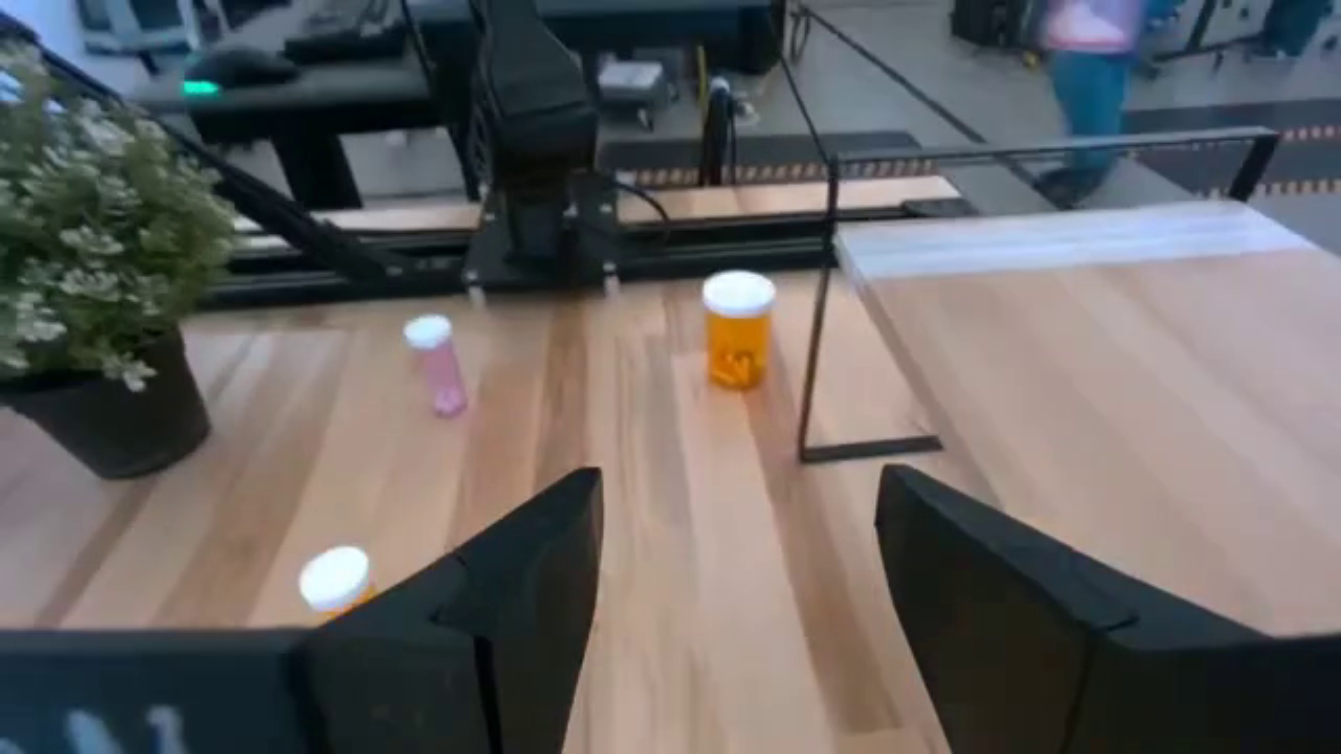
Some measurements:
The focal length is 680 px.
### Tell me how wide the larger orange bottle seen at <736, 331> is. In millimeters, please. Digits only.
40

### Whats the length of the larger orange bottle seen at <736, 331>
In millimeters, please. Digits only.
77

